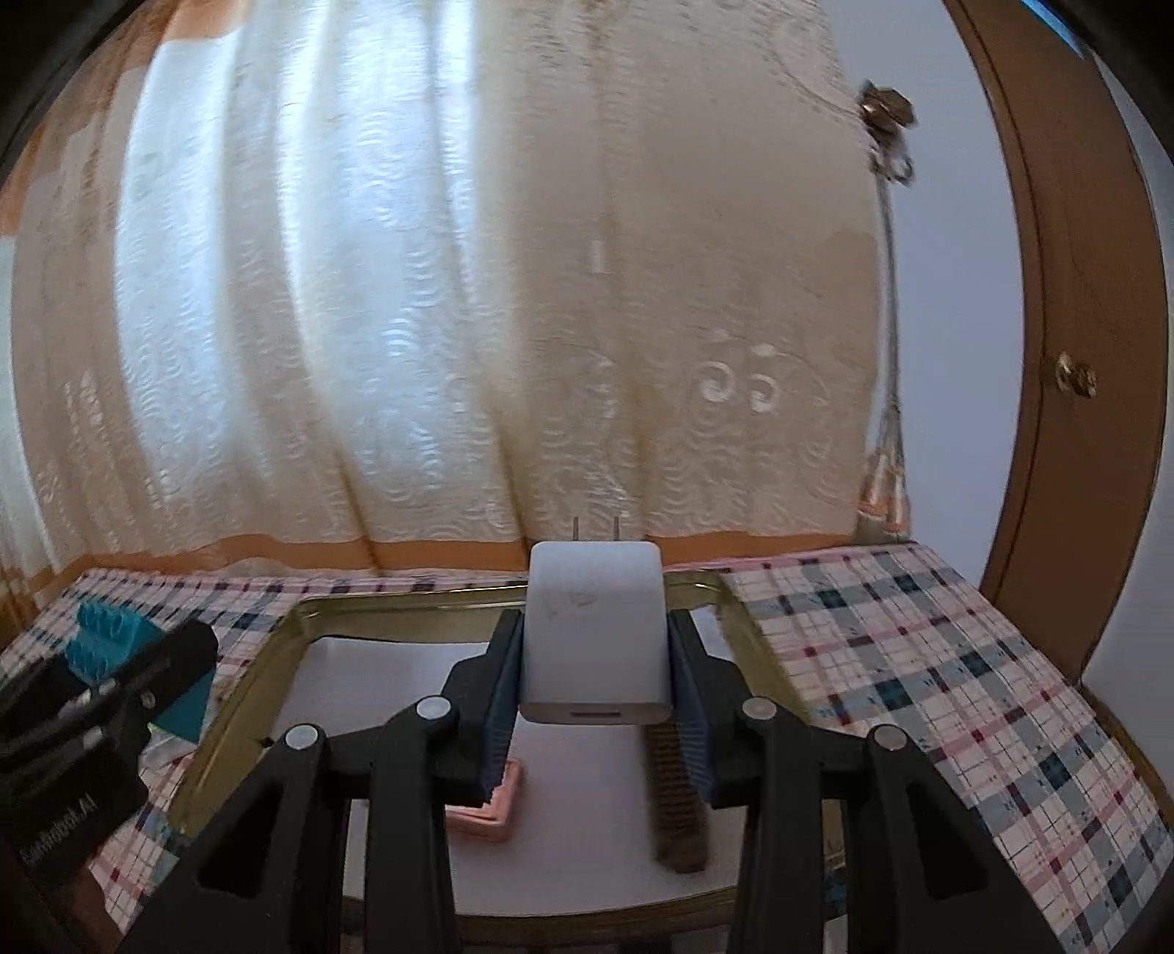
> When the white USB wall charger is moved to the plaid cloth at (x=918, y=661), does it go right or left in the photo?
Right
> If the robot picked up the plaid cloth at (x=918, y=661) and set it down at the white USB wall charger, would the object move farther from the camera or closer to the camera?
Closer
> Would a 16 mm gap between the fingers be too small for the white USB wall charger?
Yes
